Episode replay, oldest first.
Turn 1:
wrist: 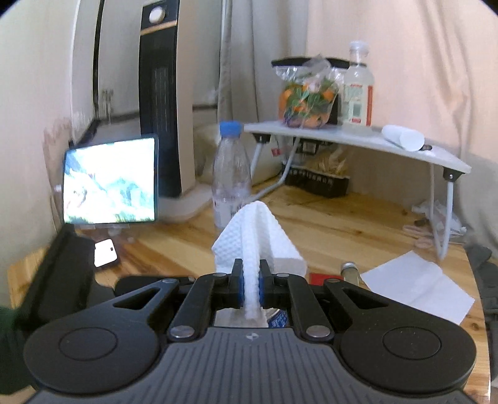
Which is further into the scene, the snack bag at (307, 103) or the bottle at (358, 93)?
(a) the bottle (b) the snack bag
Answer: b
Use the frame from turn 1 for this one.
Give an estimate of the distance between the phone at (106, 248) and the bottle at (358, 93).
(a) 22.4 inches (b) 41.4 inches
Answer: a
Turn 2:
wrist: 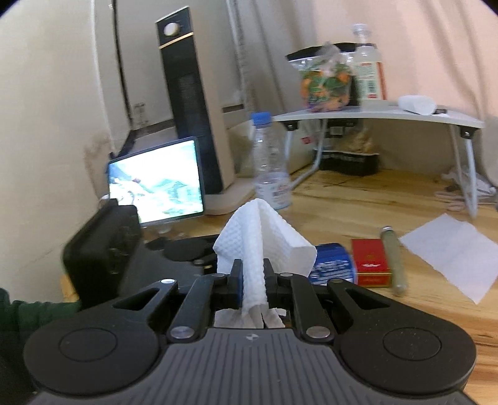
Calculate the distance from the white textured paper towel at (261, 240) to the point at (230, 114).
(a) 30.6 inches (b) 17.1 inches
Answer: a
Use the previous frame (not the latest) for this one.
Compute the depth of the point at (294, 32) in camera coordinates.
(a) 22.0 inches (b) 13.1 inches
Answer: a
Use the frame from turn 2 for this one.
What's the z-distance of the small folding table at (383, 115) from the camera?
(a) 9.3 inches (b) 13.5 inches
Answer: b
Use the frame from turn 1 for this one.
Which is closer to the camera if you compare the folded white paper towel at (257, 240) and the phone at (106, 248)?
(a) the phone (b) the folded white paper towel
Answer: b
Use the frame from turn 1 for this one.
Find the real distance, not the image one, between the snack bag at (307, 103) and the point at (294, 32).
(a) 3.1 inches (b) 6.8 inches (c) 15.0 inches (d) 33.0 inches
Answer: c
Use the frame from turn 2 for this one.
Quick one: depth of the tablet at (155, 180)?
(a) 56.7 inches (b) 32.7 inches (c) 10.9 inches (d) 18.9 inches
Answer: d
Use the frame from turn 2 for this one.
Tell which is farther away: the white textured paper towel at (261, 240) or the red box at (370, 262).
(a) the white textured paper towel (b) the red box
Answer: b
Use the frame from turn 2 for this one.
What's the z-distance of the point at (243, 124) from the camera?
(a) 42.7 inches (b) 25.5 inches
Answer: b
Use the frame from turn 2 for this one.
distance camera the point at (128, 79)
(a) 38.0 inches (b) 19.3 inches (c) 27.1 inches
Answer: b
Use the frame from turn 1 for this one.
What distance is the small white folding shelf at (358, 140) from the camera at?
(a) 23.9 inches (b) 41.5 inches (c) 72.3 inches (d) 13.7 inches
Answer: d
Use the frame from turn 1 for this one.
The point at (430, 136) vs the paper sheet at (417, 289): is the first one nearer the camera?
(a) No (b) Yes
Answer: a
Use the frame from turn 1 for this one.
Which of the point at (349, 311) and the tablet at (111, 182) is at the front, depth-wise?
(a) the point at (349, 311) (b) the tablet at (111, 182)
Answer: a
